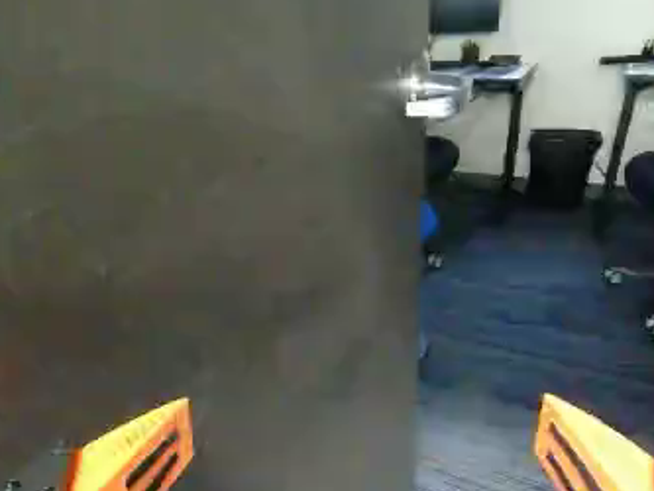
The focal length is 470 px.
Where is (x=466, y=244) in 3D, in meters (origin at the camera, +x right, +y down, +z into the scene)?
(0.714, -0.004, 2.393)

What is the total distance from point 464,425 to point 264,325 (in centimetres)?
122.6

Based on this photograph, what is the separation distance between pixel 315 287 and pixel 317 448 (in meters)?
0.16

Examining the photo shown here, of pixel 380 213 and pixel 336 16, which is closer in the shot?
pixel 336 16

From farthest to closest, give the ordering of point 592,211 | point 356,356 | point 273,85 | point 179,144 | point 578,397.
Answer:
point 592,211, point 578,397, point 356,356, point 273,85, point 179,144

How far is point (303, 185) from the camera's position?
0.35 metres

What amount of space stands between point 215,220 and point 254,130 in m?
0.06

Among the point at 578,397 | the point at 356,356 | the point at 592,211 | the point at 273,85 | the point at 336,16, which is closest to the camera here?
the point at 273,85

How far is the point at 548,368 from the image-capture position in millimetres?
1521

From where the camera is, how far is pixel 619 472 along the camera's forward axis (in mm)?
123

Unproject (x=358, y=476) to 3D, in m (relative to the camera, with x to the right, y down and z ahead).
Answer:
(0.039, 0.293, 0.568)

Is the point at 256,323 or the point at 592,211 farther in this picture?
the point at 592,211

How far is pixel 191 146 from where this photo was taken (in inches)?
9.13

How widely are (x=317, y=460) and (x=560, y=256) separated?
210.0 cm

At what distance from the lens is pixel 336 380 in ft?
1.51

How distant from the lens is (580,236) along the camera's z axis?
236.1 centimetres

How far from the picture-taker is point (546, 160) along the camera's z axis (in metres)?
2.64

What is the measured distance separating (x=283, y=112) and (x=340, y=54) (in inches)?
4.44

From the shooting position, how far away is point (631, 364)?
4.917ft

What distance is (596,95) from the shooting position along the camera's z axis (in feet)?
8.56

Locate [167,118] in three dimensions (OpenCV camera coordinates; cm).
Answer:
(-6.9, -5.4, 21.6)

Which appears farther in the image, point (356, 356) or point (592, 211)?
point (592, 211)

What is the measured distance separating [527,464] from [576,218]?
175.8 centimetres
